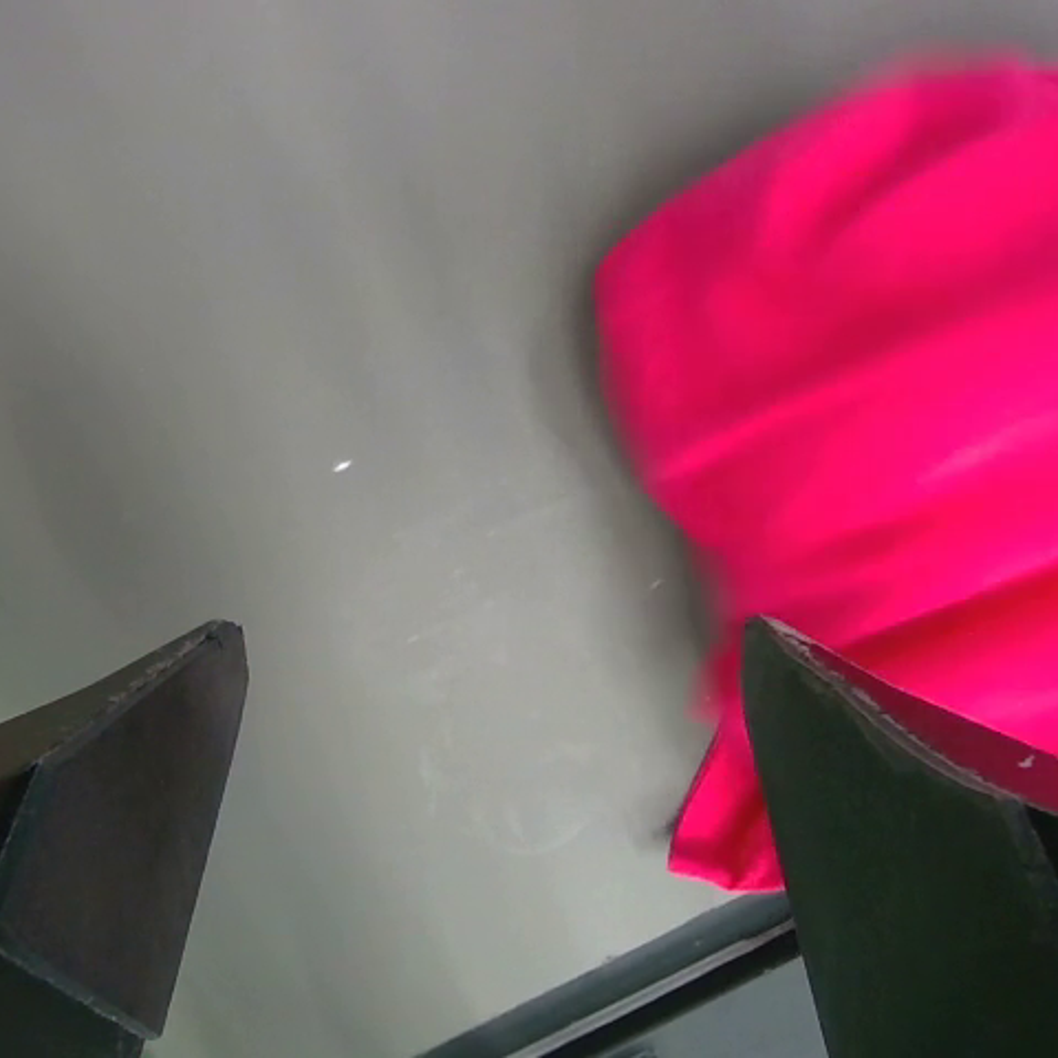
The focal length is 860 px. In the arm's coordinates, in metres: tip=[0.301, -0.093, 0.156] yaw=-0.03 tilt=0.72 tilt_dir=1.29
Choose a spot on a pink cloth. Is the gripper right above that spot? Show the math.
Pink cloth: pixel (891, 340)
Spot straight below the gripper: (403, 514)
Error right in the image ≈ 0.125 m
Error up in the image ≈ 0.054 m
Image right, in the arm's axes = (cos(yaw), sin(yaw)) = (cos(-0.03), sin(-0.03)) = (1.000, -0.030)
Image up, in the arm's axes = (-sin(yaw), cos(yaw)) = (0.030, 1.000)
Move = error right × image right + error up × image up = 0.125 × (1.000, -0.030) + 0.054 × (0.030, 1.000) = (0.127, 0.050) m
Goal = tip + move = (0.301, -0.093) + (0.127, 0.050) = (0.428, -0.043) m
Length of the move = √(0.127² + 0.050²) = 0.136 m
Lined up (within 0.02 m)? 0.136 ≥ 0.02, so no
